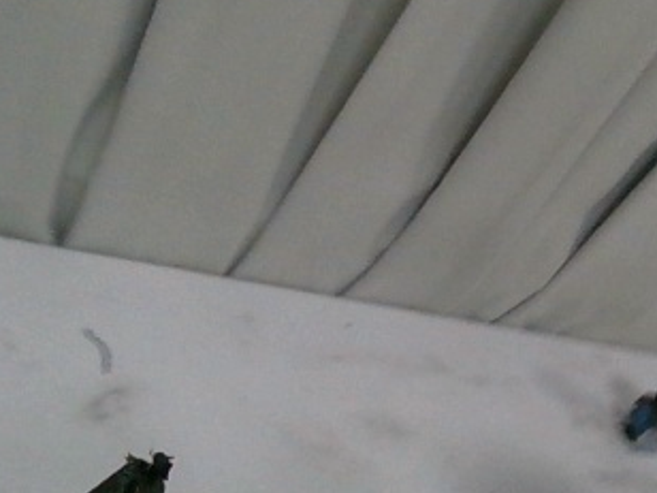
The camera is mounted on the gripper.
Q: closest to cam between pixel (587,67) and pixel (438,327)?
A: pixel (587,67)
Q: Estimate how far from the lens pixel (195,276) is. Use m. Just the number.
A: 0.604
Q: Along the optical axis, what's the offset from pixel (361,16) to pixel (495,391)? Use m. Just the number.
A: 0.167
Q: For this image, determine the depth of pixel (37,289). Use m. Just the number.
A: 0.537
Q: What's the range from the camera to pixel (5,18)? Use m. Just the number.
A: 0.433
